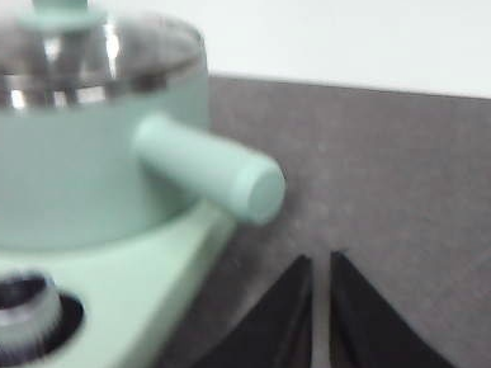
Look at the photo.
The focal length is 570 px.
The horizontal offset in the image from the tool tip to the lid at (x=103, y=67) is 109 mm to the left.
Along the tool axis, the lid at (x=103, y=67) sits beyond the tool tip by 178 mm.
